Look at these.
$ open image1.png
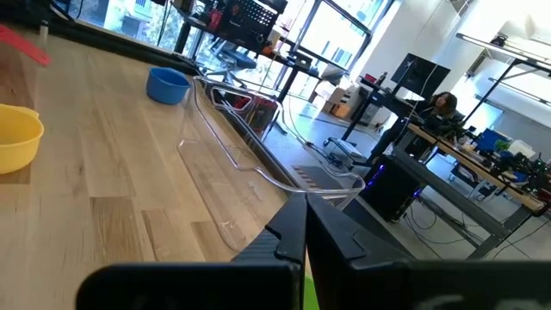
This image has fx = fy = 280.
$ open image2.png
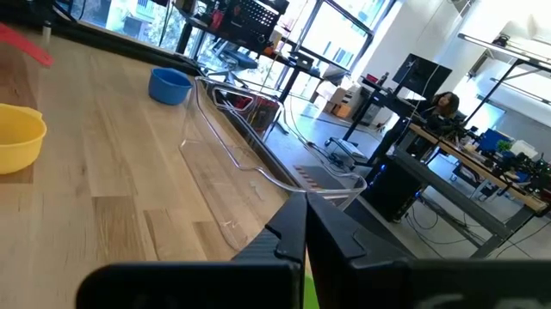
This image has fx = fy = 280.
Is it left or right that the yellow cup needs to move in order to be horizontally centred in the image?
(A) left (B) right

B

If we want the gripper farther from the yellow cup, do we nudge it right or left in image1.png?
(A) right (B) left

A

